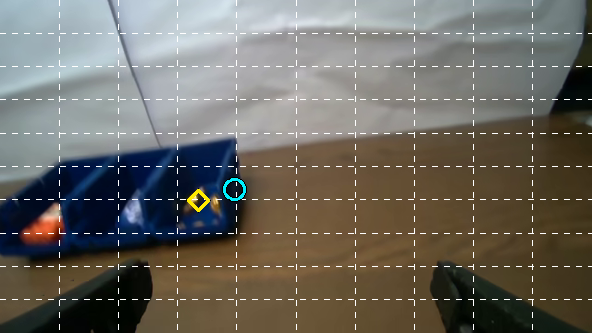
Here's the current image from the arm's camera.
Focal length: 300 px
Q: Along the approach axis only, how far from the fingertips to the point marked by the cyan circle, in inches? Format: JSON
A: {"answer_in": 11.4}
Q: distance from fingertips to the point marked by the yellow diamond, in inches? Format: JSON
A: {"answer_in": 16.0}
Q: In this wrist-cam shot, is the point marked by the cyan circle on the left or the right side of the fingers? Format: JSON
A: {"answer": "left"}
